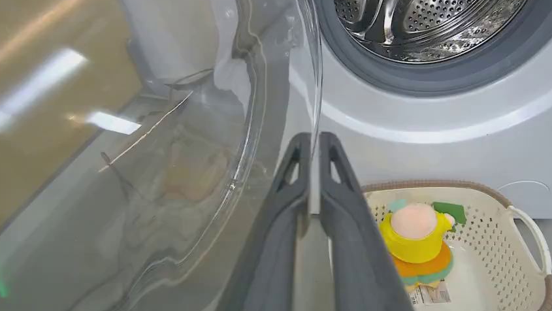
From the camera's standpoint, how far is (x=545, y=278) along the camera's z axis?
0.39m

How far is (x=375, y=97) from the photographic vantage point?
1.605ft

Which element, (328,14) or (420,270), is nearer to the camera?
(328,14)

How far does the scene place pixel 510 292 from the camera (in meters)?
0.47

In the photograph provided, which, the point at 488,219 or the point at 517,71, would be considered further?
the point at 488,219

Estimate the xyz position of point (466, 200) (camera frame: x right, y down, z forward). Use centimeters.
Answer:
(33.9, 8.3, 53.9)

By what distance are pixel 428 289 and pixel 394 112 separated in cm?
32.6

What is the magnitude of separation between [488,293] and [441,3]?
0.63 m

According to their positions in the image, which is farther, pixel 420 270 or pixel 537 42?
pixel 420 270

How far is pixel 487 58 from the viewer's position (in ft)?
1.36

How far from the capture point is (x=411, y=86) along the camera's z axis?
1.521ft

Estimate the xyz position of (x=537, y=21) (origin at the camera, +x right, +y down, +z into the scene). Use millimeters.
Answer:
(345, -176, 358)

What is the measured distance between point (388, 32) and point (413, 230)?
20.68 inches

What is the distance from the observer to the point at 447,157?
517 mm

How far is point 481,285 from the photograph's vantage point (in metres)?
0.54

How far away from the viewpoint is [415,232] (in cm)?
50.2

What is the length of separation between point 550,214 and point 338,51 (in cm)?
53.9
